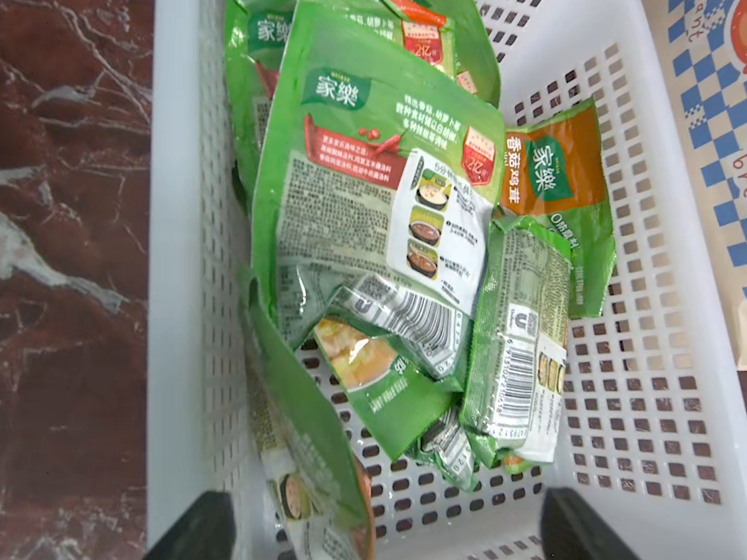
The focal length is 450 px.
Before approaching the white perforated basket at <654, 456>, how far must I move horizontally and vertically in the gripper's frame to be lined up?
right by 14.8 cm, down by 11.6 cm
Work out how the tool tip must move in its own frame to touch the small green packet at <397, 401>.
right by 0.6 cm, down by 6.9 cm, forward by 10.1 cm
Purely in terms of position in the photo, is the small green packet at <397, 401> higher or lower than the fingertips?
higher
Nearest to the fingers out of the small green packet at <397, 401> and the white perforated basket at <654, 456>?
the small green packet
